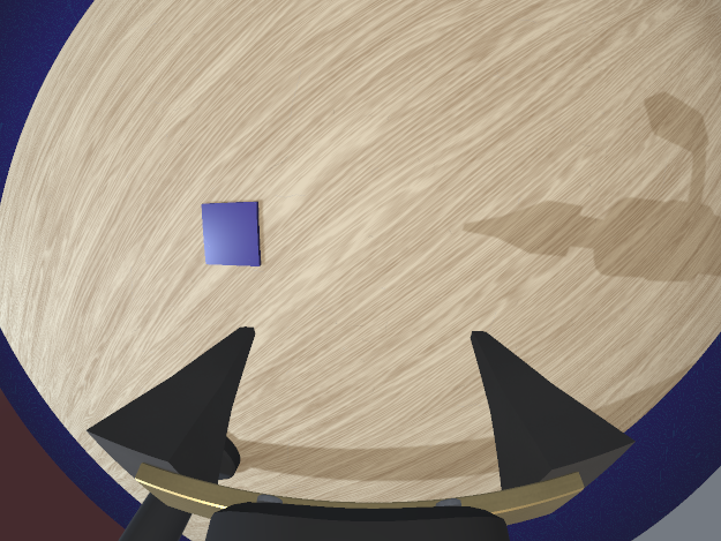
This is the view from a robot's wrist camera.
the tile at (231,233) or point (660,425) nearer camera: The tile at (231,233)
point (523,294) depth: 218 millimeters
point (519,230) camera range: 205 millimeters
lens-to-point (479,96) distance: 182 millimeters
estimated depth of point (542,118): 181 millimeters
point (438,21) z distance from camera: 168 millimeters
